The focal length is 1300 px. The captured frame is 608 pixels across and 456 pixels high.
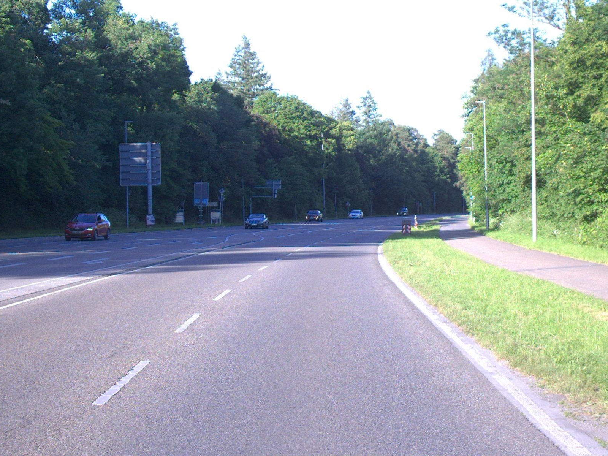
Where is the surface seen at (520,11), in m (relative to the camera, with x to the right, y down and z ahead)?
(11.72, -11.67, 70.48)

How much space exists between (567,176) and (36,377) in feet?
146

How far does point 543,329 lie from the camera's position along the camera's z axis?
16.6 metres

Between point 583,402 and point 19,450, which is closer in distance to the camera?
point 19,450

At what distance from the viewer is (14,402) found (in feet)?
33.5

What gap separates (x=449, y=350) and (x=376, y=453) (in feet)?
20.4

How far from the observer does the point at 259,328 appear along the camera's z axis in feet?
55.2

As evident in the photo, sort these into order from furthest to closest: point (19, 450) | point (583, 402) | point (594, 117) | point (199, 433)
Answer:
point (594, 117) > point (583, 402) > point (199, 433) > point (19, 450)

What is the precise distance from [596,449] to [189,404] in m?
3.26

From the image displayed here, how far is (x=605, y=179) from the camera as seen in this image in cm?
4574

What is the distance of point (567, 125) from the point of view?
2172 inches

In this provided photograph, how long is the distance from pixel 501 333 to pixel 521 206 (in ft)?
208

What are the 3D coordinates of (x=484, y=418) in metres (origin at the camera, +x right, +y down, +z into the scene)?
(1.35, 1.41, 9.70)

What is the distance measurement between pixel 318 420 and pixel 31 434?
6.76 ft

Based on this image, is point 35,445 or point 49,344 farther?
point 49,344

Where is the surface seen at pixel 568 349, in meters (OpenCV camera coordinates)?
(2.91, 1.32, 14.26)

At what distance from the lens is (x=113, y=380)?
1156cm

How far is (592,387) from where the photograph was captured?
1106cm

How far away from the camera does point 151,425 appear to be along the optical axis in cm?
929

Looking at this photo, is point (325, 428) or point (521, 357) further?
point (521, 357)

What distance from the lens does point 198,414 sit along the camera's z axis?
9782mm

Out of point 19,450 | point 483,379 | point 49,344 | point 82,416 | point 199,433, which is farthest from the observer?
point 49,344

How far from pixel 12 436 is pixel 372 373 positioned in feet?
14.2
